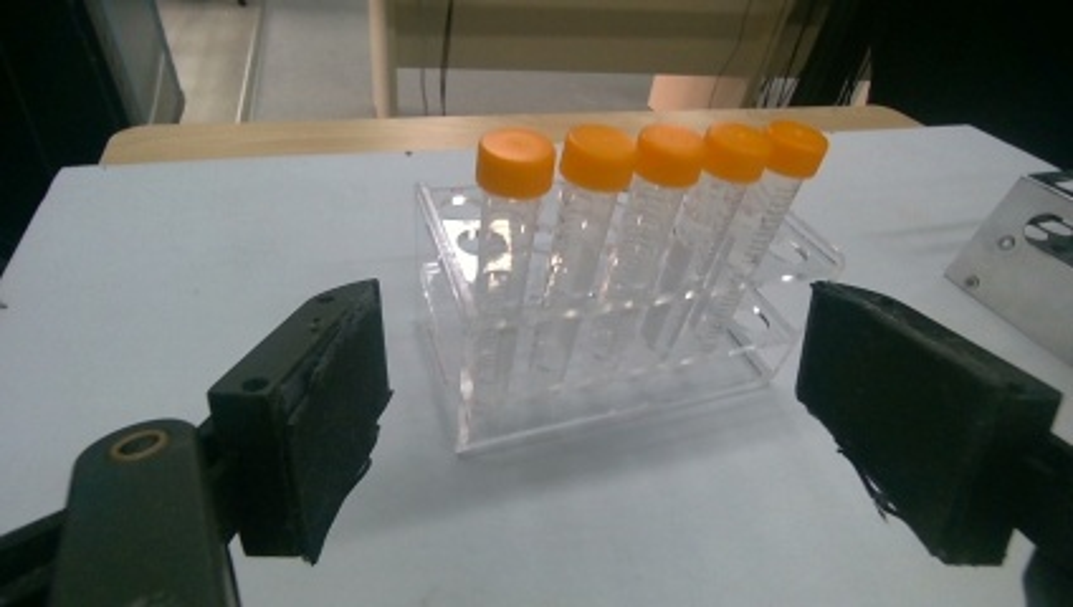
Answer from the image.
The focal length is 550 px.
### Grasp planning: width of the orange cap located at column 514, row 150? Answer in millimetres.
20 mm, roughly.

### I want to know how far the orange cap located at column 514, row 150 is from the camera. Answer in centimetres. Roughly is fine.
Depth: 14 cm.

